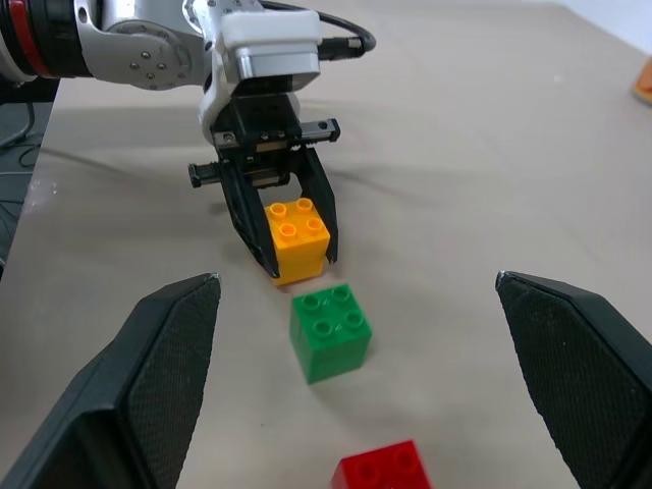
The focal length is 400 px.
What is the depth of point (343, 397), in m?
0.198
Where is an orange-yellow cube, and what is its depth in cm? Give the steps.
Location: (300, 233)
Edge pixels: (295, 202), (303, 278)
Apparent size = √((303 - 295)² + (278 - 202)²) = 76 px
Real size ≈ 4.6 cm
Depth = focal length × real size / apparent size = 400 × 4.6 / 76 = 24.2 cm
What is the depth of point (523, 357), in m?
0.091
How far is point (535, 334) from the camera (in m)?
0.086
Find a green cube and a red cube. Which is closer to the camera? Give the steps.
Green cube: pixel (329, 328), depth ≈ 19.1 cm
Red cube: pixel (390, 468), depth ≈ 14.6 cm
Depths: 14.6 < 19.1
Closer: red cube
